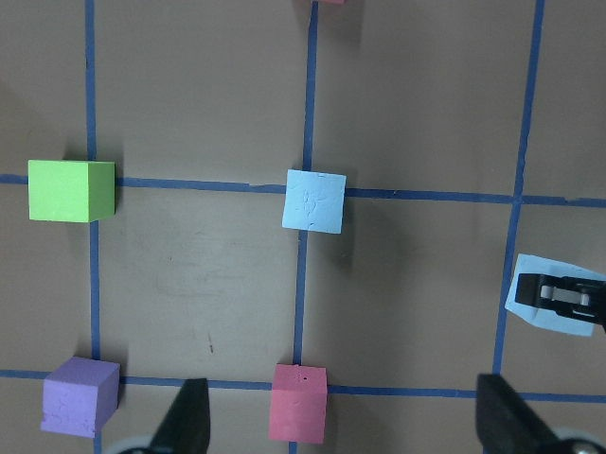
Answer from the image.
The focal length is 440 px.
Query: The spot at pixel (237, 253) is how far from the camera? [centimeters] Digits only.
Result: 50.0
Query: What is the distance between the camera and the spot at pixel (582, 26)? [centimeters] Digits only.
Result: 46.5
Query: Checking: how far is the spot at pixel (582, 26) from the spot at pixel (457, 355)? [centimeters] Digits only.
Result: 38.9
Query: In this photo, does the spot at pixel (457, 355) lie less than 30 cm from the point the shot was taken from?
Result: no
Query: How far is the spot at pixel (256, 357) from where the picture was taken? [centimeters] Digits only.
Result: 51.8
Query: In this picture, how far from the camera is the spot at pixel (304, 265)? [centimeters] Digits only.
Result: 50.2
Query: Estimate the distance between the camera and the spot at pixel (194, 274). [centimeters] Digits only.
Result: 50.4
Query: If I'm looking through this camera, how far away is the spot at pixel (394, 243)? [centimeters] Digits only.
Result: 49.9
